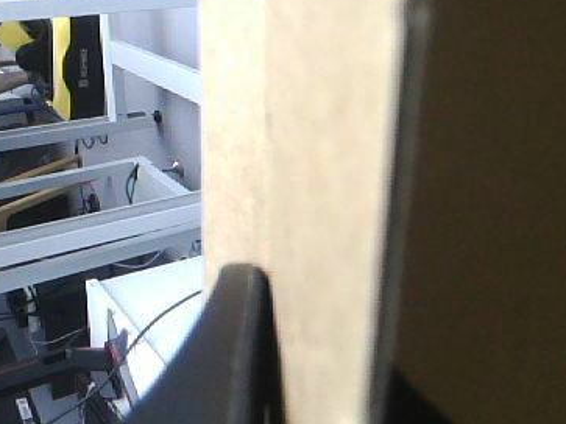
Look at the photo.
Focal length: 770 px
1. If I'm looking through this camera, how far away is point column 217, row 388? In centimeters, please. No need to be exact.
approx. 8 centimeters
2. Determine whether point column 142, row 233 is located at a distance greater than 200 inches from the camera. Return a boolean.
false
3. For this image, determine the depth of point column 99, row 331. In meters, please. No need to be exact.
approx. 1.95 meters
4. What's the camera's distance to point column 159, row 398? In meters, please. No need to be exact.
approx. 0.08 meters
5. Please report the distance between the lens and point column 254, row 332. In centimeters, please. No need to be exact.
approx. 10 centimeters
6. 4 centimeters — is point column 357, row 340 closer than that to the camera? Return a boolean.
false
